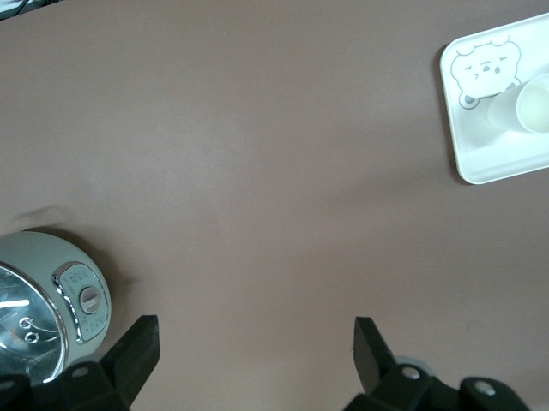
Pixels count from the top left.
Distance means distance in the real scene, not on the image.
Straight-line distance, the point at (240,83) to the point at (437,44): 30 cm.
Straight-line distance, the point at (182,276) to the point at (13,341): 27 cm.
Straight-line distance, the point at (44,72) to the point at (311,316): 59 cm.
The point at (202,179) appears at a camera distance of 54 cm.
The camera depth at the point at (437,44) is 49 cm.
